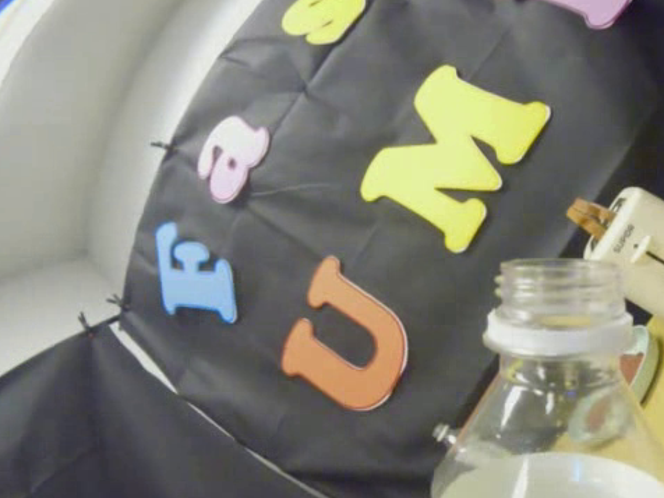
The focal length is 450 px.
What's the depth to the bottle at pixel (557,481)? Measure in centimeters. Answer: 7.1
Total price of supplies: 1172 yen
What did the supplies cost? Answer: 1172 yen
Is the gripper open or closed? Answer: Can't tell, no gripper visible
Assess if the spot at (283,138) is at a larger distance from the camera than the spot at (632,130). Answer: yes
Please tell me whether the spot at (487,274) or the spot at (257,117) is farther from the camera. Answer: spot at (257,117)
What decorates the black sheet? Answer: It has colourful cut-out letters on it, including F, U and M.
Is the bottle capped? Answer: No, it's uncapped
